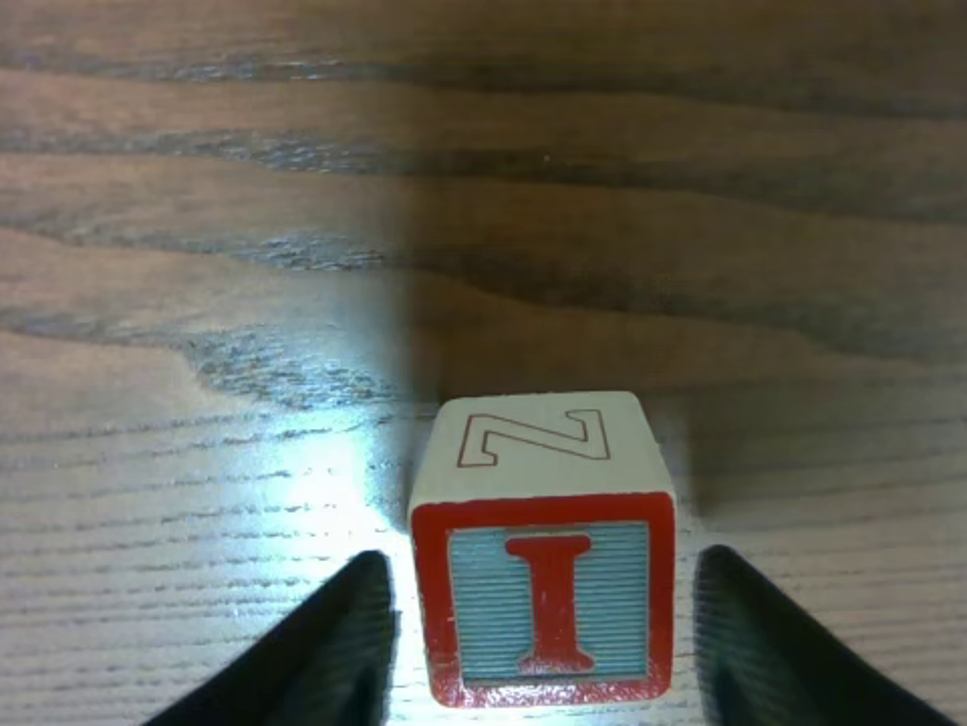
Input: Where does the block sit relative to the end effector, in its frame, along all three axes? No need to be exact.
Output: 1 mm to the right, 26 mm up, 12 mm back
